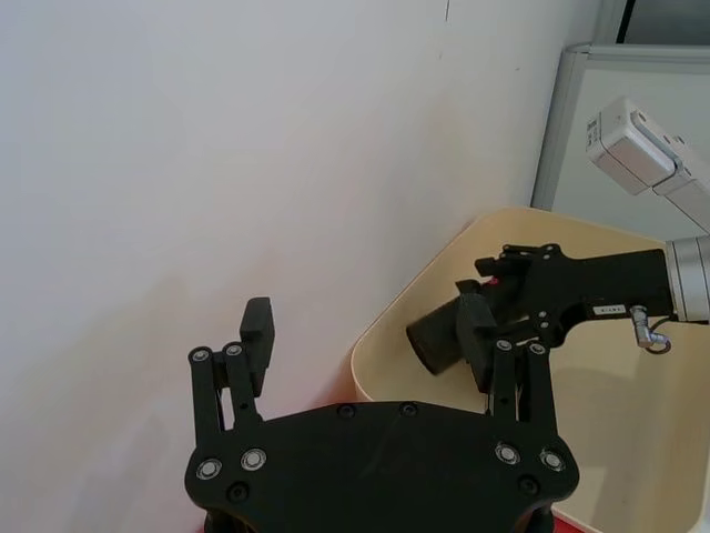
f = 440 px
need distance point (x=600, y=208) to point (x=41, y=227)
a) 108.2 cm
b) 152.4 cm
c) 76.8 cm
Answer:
c)
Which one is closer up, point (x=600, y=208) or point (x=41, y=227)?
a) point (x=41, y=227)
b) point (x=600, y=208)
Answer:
a)
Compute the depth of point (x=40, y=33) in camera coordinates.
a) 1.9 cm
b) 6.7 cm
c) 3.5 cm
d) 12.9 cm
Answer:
d)
